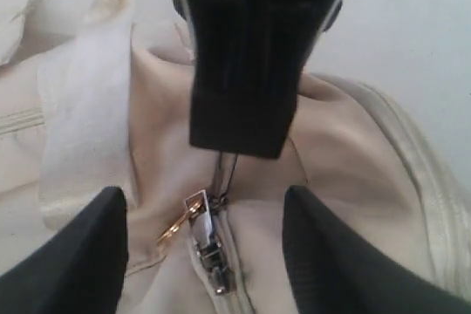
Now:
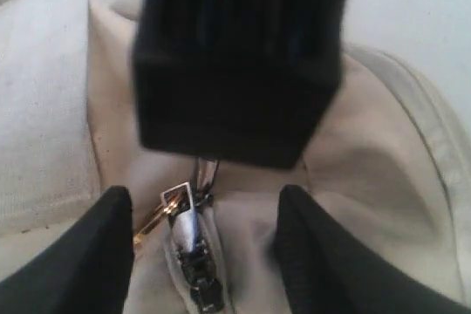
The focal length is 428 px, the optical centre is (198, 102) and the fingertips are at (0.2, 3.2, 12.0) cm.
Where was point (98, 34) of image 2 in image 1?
[138, 70]
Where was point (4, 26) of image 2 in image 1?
[62, 64]
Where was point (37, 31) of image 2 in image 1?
[89, 68]
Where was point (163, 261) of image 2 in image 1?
[186, 254]
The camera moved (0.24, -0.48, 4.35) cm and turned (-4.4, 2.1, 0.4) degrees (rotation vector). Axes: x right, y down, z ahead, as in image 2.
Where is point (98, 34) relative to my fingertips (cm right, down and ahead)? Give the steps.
Match in image 1: (138, 70)
Lens distortion: small
Without the rotation = (138, 70) rotated by (4.4, -2.1, -0.4) degrees = (121, 37)
Disparity in x = 121 - 98 = 23 px
Pixels from centre = 121 - 198 = -77 px
Depth = (focal length * move right - pixels from centre * move ahead) / disparity = (428 * 0.24 - (-77) * 4.35) / 23 = (102.72 - (-334.95)) / 23 = 437.67 / 23 = 19.0 cm
Right of the camera = (x - centre x) * depth / focal length = (98 - 198) * 19.0 / 428 = -4.4 cm
Down from the camera = (y - centre y) * depth / focal length = (34 - 102) * 19.0 / 428 = -3.0 cm
From the fingertips = (right, down, depth) - fingertips = (-4.4, -3.0, 19.0) - (0.2, 3.2, 12.0) = (-4.6, -6.2, 7.0) cm
Between the fingers? no
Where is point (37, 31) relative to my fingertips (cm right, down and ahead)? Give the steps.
Match in image 1: (89, 68)
Lens distortion: small
Without the rotation = (89, 68) rotated by (4.4, -2.1, -0.4) degrees = (71, 35)
Disparity in x = 71 - 37 = 34 px
Pixels from centre = 71 - 198 = -127 px
Depth = (focal length * move right - pixels from centre * move ahead) / disparity = (428 * 0.24 - (-127) * 4.35) / 34 = (102.72 - (-552.45)) / 34 = 655.17 / 34 = 19.3 cm
Right of the camera = (x - centre x) * depth / focal length = (37 - 198) * 19.3 / 428 = -7.3 cm
Down from the camera = (y - centre y) * depth / focal length = (31 - 102) * 19.3 / 428 = -3.2 cm
From the fingertips = (right, down, depth) - fingertips = (-7.3, -3.2, 19.3) - (0.2, 3.2, 12.0) = (-7.5, -6.4, 7.3) cm
Between the fingers? no
